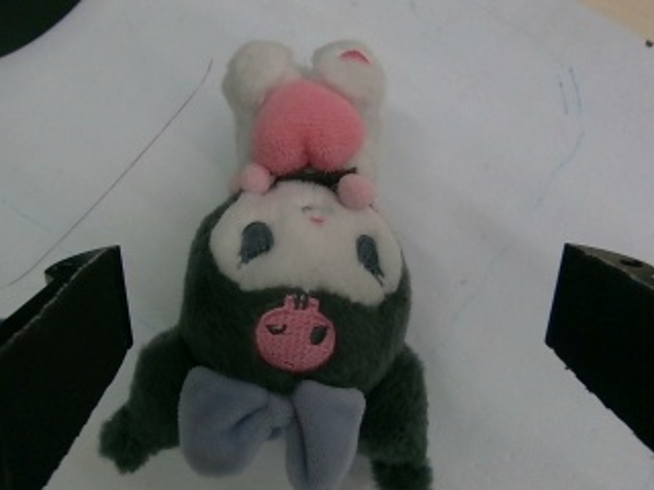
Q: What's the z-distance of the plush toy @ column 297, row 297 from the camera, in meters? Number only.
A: 0.103
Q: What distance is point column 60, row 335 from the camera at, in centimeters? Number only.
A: 6.8
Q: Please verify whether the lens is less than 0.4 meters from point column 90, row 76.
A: Yes
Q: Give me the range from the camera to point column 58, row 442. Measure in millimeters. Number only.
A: 65
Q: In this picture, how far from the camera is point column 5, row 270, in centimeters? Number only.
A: 15.3
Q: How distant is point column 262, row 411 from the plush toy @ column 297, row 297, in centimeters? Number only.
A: 2.9
